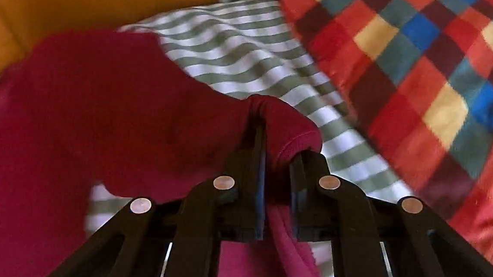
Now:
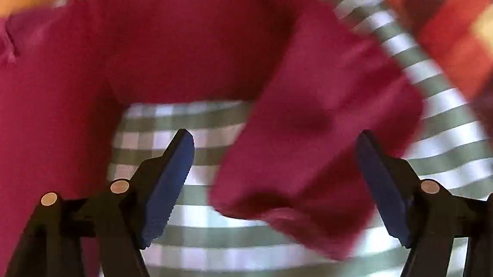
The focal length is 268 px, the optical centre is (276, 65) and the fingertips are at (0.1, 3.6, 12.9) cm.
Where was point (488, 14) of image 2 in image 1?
[441, 97]
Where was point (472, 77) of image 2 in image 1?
[420, 170]
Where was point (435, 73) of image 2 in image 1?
[382, 169]
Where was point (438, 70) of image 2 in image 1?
[385, 166]
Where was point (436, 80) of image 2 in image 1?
[382, 175]
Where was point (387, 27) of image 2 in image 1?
[335, 123]
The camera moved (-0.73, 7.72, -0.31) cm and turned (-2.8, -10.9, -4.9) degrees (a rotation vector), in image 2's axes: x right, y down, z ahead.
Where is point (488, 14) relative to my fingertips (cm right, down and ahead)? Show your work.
Match in image 1: (441, 97)
Lens distortion: too large to triangulate
Estimated depth ~ 17.3 cm
Right of the camera ~ 18.2 cm
Down from the camera ~ -4.4 cm
From the fingertips = (right, down, depth) - fingertips = (18.2, -4.4, 17.3) - (0.1, 3.6, 12.9) = (18.1, -8.0, 4.4) cm
Would the fingertips close on that exact spot? no
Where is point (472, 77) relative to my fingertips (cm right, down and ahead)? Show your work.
Match in image 1: (420, 170)
Lens distortion: too large to triangulate
Estimated depth ~ 16.0 cm
Right of the camera ~ 14.6 cm
Down from the camera ~ 0.9 cm
From the fingertips = (right, down, depth) - fingertips = (14.6, 0.9, 16.0) - (0.1, 3.6, 12.9) = (14.5, -2.7, 3.1) cm
Would the fingertips close on that exact spot? no
